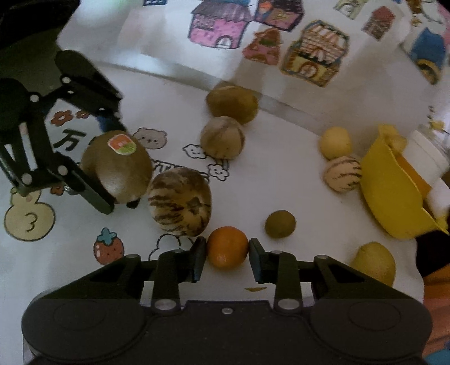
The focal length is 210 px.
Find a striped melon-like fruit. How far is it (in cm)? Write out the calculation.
Position in the image: (180, 202)
Edges: (179, 167), (179, 235)
Size in pixels = 235 - 167 = 68 px
Physical size ≈ 4.9 cm
Distance from the camera = focal length · physical size / size in pixels = 210 · 4.9 / 68 = 15.1 cm
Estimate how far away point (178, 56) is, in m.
0.250
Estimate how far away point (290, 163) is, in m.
0.275
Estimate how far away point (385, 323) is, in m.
0.036
